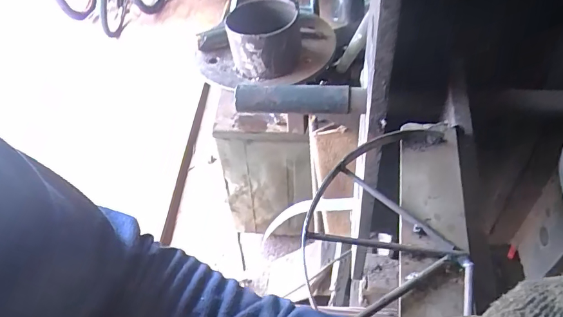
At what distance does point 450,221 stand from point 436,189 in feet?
0.09

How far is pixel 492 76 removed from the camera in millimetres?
518

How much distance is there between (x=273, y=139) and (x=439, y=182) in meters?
0.75

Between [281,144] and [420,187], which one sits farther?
[281,144]

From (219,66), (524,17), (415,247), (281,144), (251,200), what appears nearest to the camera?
(415,247)

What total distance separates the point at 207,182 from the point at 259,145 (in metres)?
0.58

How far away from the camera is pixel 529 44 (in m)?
0.50

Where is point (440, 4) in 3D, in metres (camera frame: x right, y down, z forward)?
(0.147, -0.142, 0.382)

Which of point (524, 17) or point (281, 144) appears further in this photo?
point (281, 144)

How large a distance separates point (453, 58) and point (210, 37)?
38.2 centimetres

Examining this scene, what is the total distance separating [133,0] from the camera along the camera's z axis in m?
2.33

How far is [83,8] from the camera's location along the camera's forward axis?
2.46 meters

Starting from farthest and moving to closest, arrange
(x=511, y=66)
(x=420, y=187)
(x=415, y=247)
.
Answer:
1. (x=511, y=66)
2. (x=420, y=187)
3. (x=415, y=247)

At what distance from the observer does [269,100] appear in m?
0.48

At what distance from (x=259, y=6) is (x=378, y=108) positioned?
354 mm

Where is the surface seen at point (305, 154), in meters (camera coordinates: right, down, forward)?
(0.062, -0.009, 1.062)

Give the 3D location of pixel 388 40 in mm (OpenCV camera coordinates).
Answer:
(95, -105, 366)

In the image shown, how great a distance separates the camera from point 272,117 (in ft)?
3.36

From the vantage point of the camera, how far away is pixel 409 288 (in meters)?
0.28

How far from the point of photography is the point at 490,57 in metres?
0.50

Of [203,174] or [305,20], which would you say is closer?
[305,20]

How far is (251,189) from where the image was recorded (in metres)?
1.22

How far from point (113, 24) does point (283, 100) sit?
7.321 ft
